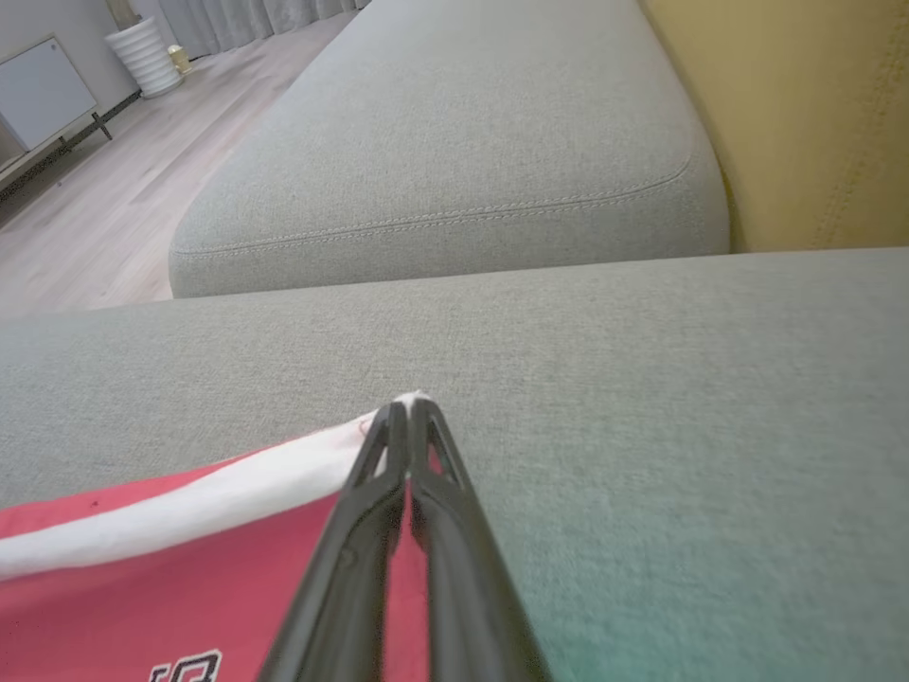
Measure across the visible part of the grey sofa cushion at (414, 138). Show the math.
True size ≈ 49.4 cm
Edges: (234, 153), (697, 115)
Size in the image = √((697 − 234)² + (153 − 115)²) = 465 px
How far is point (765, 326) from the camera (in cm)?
19.0
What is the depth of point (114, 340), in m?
0.328
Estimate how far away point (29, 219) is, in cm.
189.7
